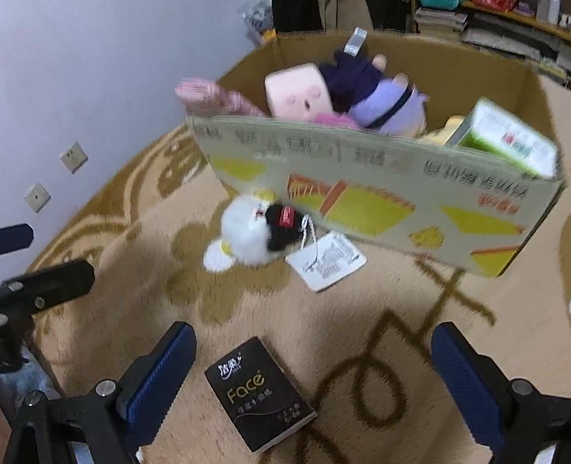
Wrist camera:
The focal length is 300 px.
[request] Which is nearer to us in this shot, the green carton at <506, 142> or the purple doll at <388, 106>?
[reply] the green carton
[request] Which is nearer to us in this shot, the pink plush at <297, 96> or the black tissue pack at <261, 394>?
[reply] the black tissue pack
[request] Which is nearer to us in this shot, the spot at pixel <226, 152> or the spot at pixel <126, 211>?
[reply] the spot at pixel <226, 152>
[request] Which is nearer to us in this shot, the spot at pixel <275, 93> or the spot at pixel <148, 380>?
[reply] the spot at pixel <148, 380>
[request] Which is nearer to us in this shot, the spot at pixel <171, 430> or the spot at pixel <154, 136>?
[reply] the spot at pixel <171, 430>
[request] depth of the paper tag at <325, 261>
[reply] approx. 0.226 m
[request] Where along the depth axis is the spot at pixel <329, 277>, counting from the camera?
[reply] approx. 0.216 m
